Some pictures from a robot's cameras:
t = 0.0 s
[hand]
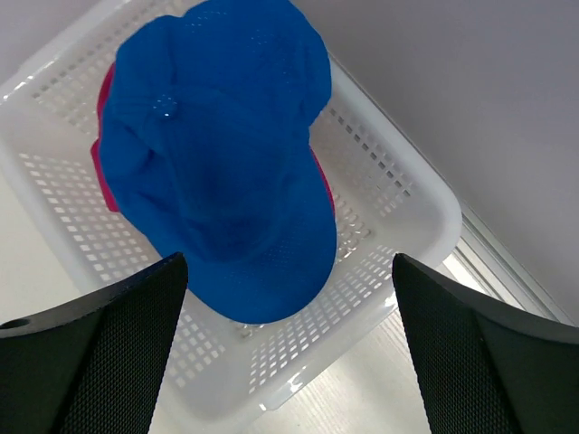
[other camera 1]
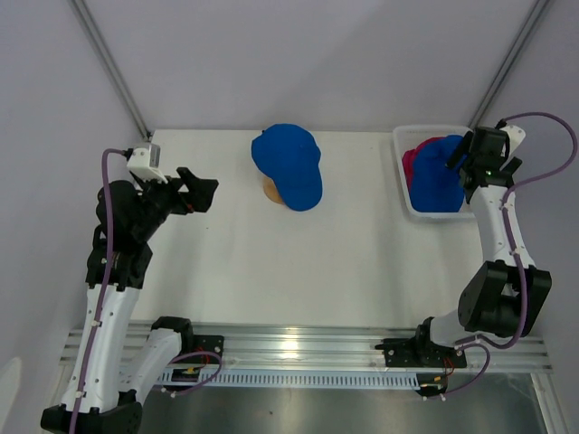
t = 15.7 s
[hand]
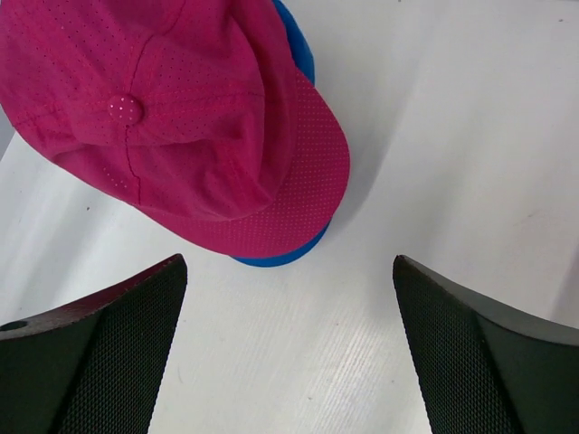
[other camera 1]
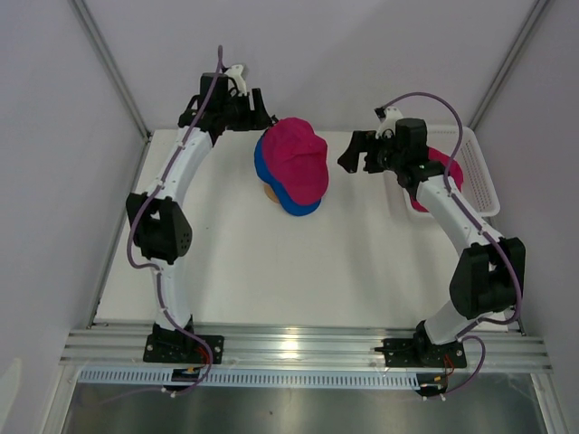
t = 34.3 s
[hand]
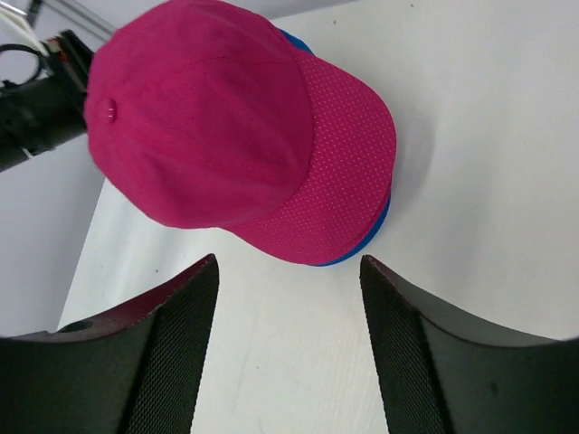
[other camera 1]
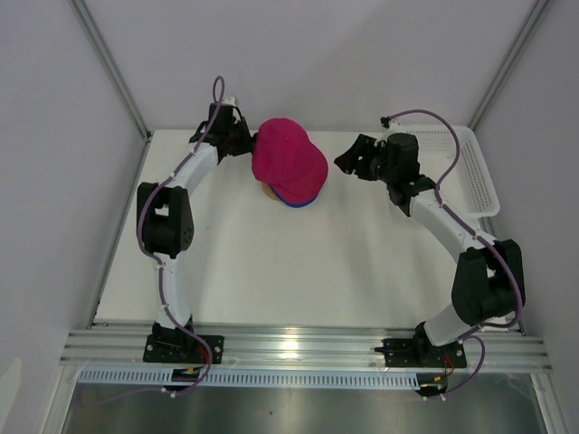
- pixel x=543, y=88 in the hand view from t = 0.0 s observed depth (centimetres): 21.3
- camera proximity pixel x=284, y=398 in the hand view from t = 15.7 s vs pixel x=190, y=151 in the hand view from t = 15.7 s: pixel x=190, y=151 in the hand view from t = 15.7 s
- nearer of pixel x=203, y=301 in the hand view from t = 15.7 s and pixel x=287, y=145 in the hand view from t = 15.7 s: pixel x=287, y=145 in the hand view from t = 15.7 s
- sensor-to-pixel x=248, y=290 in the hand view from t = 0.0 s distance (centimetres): 30.2
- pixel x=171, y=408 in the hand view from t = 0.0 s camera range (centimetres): 25.7
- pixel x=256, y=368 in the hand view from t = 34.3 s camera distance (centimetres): 40.2
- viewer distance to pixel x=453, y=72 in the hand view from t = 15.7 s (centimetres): 36.3
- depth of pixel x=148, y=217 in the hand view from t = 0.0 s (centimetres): 27.7
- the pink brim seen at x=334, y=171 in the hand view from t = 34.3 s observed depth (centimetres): 26.4
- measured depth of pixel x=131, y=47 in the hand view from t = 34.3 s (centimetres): 22.4
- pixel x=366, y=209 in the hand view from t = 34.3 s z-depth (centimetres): 27.9
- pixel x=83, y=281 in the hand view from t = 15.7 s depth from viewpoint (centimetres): 49.3
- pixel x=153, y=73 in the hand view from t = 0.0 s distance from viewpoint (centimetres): 21.9
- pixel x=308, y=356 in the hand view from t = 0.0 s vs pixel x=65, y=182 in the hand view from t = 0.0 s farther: pixel x=65, y=182 in the hand view from t = 0.0 s
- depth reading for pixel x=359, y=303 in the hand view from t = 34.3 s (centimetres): 35.1
